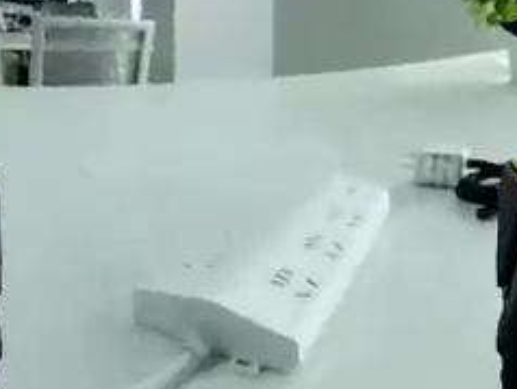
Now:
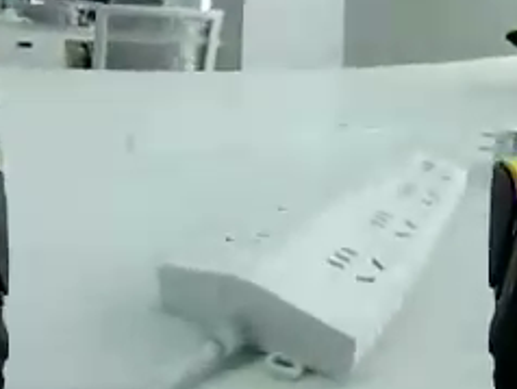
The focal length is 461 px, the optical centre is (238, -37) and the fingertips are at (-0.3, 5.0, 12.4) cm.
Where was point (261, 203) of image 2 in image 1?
[211, 226]
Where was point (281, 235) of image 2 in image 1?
[230, 259]
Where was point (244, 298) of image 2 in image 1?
[207, 314]
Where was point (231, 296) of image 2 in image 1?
[196, 313]
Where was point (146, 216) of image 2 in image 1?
[110, 242]
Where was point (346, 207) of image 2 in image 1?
[284, 229]
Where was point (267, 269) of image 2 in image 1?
[222, 289]
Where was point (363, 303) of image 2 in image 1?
[302, 314]
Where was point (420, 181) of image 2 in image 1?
[345, 204]
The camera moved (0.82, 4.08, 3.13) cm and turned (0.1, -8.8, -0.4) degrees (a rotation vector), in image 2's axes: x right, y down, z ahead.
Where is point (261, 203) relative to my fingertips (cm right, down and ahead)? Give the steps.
Match in image 1: (211, 226)
Lens distortion: too large to triangulate
Depth ~ 28.5 cm
Right of the camera ~ 1.6 cm
Down from the camera ~ 16.4 cm
Offset = (right, down, depth) - fingertips = (1.6, 16.4, 28.5) - (-0.3, 5.0, 12.4) = (1.9, 11.4, 16.1) cm
Between the fingers? no
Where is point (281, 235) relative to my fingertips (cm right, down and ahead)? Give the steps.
Match in image 1: (230, 259)
Lens distortion: too large to triangulate
Depth ~ 18.2 cm
Right of the camera ~ 1.9 cm
Down from the camera ~ 12.3 cm
Offset = (right, down, depth) - fingertips = (1.9, 12.3, 18.2) - (-0.3, 5.0, 12.4) = (2.2, 7.3, 5.8) cm
Between the fingers? no
